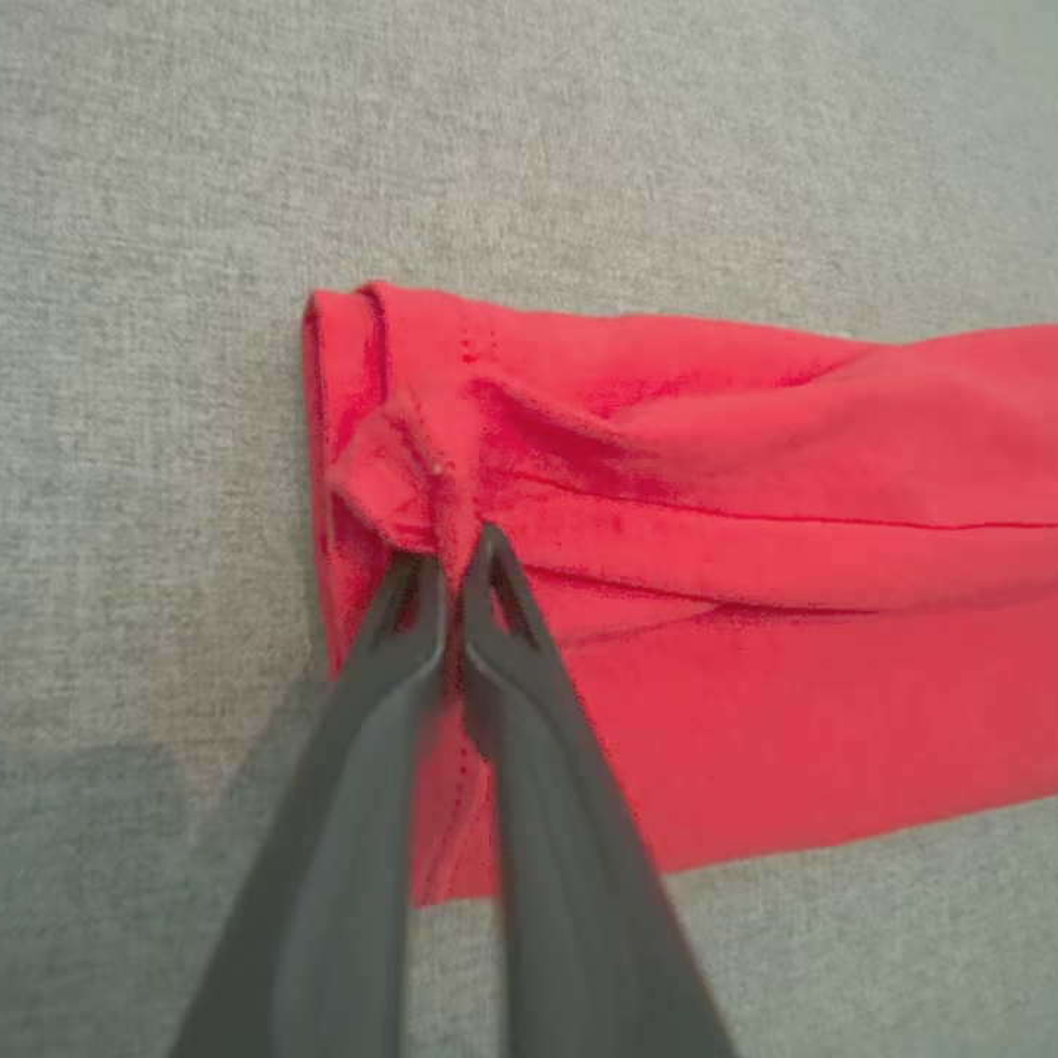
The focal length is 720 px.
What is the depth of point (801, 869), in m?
0.14
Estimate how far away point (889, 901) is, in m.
0.15
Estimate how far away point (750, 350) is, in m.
0.14
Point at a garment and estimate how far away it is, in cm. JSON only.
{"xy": [1055, 659], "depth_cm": 17.0}
